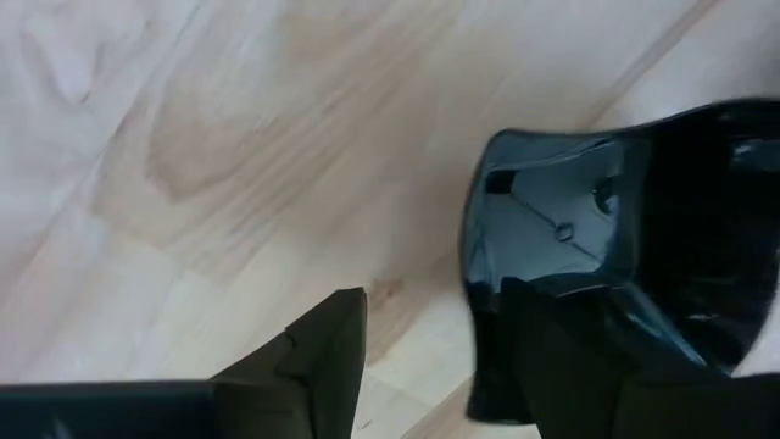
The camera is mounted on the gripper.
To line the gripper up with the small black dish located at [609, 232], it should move 2.0in right and 0.6in up.
